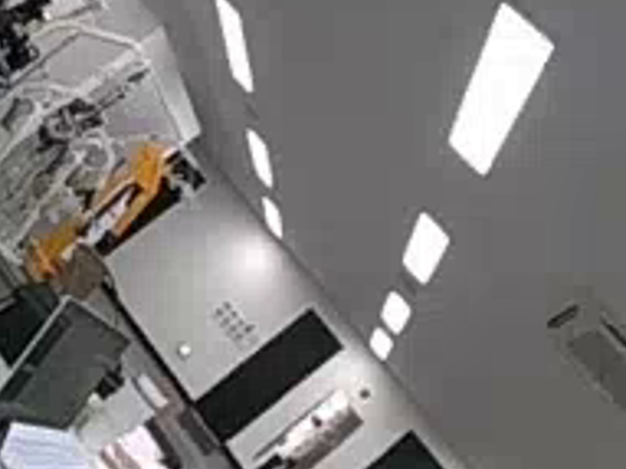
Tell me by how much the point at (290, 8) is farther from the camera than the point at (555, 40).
approx. 1.80 metres
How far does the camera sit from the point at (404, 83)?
approx. 4.02 metres
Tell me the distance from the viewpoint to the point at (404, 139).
approx. 4.50 metres
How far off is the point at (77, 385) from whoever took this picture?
approx. 1.32 metres
